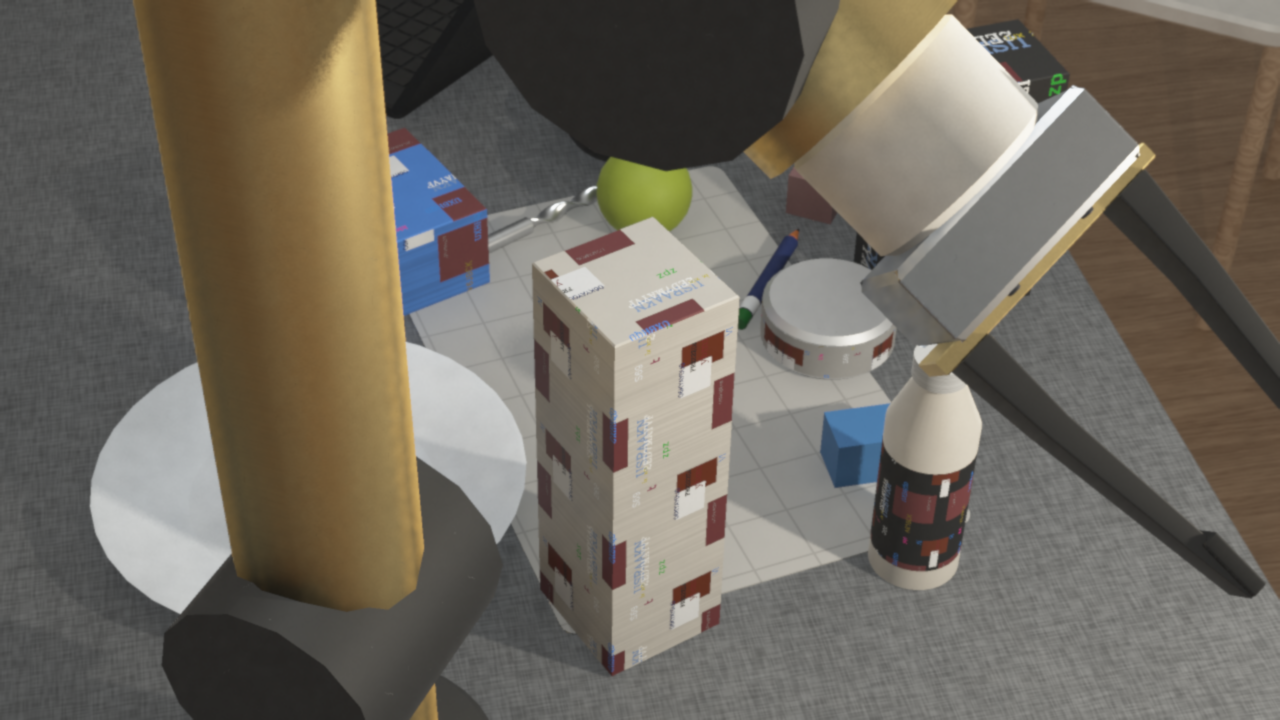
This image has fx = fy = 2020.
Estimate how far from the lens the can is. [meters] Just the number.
1.24
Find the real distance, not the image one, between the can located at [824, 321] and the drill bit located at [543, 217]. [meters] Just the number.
0.23
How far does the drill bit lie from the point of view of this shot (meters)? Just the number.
1.36
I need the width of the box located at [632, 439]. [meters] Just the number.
0.10
